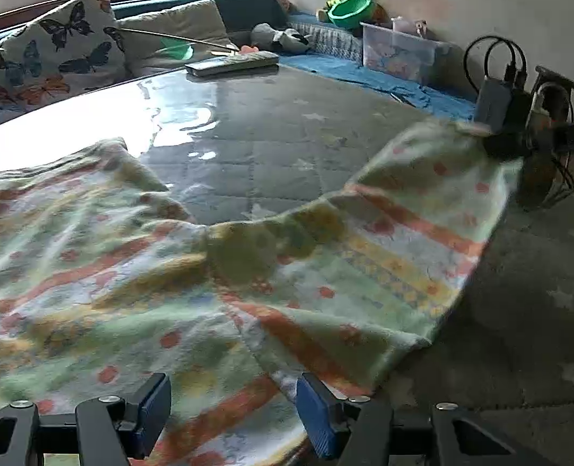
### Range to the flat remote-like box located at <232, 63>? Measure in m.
0.577 m, roughly.

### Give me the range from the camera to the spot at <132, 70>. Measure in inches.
About 66.5 in.

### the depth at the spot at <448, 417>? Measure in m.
The depth is 0.086 m.

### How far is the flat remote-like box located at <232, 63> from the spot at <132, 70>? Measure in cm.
approx 137.9 cm

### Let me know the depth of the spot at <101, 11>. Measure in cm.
149.2 cm, roughly.

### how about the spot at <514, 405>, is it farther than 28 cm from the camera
no

